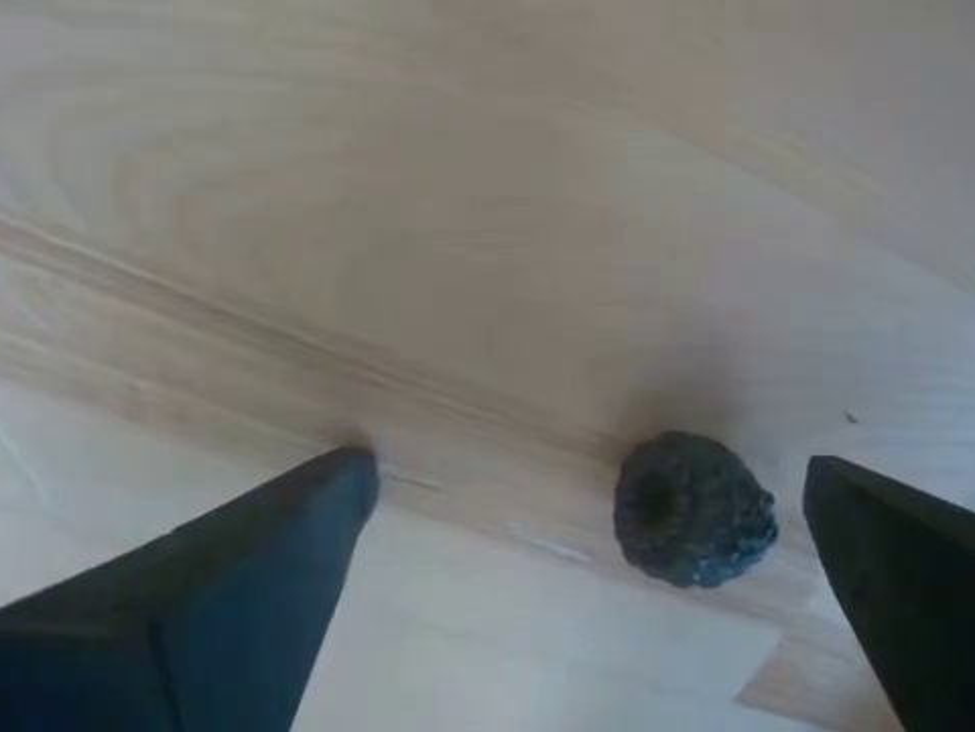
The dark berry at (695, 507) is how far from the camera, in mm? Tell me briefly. Measured from the camera, the dark berry at (695, 507) is 102 mm away.
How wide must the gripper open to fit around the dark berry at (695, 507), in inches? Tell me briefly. The breadth of the dark berry at (695, 507) is about 1.0 in.
